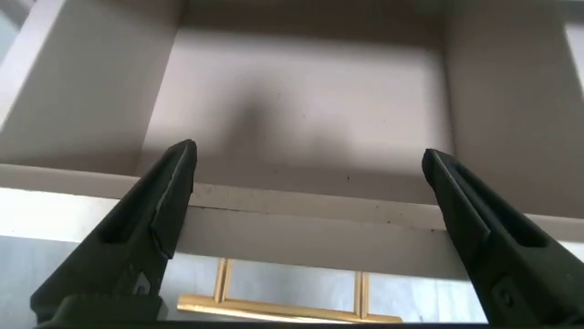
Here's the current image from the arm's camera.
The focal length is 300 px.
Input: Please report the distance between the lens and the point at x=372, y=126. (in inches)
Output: 12.5 inches.
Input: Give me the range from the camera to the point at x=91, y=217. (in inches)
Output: 5.1 inches.
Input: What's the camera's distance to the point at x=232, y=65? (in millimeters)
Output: 356 millimeters.
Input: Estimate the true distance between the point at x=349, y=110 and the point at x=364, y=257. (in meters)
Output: 0.224 meters.
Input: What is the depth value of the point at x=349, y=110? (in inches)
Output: 12.8 inches.
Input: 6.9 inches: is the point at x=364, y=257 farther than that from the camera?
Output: No.
